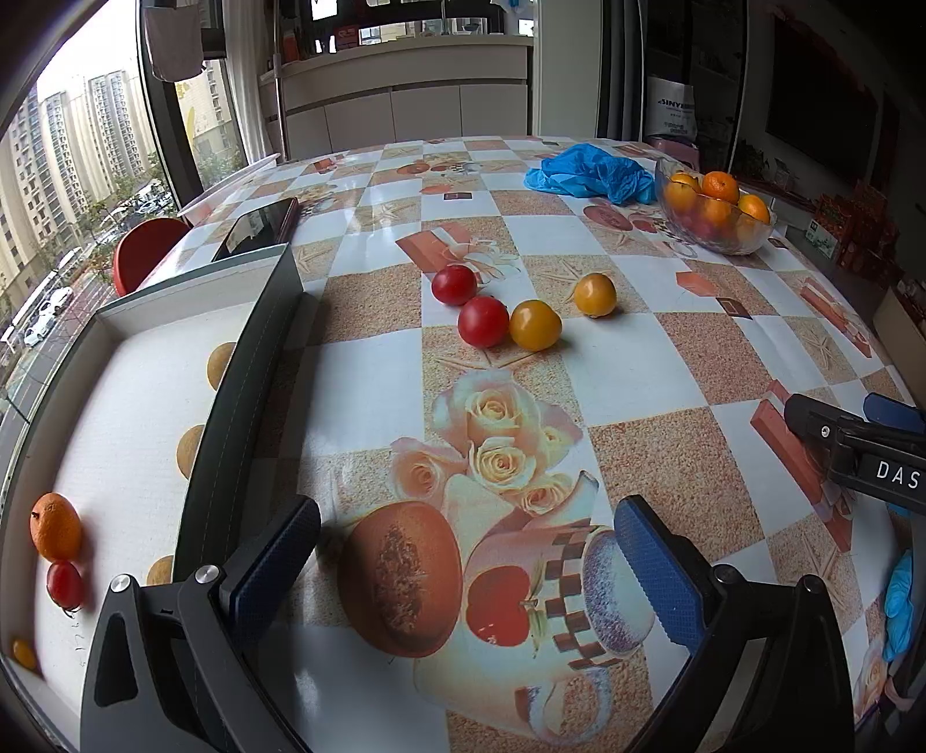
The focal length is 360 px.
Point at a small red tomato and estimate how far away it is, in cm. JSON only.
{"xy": [455, 283], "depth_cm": 17.3}
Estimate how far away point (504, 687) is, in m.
0.08
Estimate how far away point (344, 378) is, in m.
0.16
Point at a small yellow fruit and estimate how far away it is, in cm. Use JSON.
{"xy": [596, 296], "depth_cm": 16.5}
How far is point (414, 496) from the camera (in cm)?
12.1
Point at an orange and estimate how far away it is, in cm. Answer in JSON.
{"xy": [718, 184], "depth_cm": 22.4}
